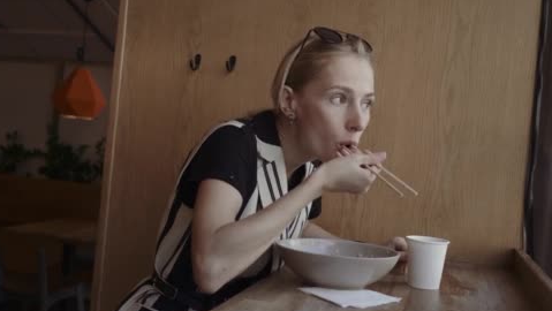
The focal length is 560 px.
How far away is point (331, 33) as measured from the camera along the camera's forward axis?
1359 millimetres

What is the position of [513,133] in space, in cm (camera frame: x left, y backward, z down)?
(-71, -170, -7)

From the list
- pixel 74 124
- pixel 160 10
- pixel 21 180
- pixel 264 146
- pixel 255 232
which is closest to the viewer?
pixel 255 232

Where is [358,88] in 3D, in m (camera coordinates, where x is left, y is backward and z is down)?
(-0.19, -1.32, -0.16)

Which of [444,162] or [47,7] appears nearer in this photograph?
[444,162]

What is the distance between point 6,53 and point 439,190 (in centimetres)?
657

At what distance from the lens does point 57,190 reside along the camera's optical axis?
211 inches

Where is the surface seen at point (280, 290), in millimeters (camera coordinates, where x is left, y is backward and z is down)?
(-9, -1165, 282)

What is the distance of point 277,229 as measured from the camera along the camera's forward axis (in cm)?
113

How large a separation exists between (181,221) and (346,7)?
955mm

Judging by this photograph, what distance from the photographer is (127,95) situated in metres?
2.05

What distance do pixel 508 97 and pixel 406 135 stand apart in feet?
1.05

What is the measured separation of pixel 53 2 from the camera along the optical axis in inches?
215

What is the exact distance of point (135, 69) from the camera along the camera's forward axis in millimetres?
2041

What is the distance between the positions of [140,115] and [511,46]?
1.26 m

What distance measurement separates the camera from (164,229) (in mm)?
1287

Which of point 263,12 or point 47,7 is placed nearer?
point 263,12

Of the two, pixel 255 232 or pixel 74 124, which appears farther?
pixel 74 124

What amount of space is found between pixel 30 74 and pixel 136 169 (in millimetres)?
5890

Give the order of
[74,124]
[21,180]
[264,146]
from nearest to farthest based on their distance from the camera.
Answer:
[264,146]
[21,180]
[74,124]

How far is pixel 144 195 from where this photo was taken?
200 cm

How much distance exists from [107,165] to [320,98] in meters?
1.03

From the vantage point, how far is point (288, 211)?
3.69ft
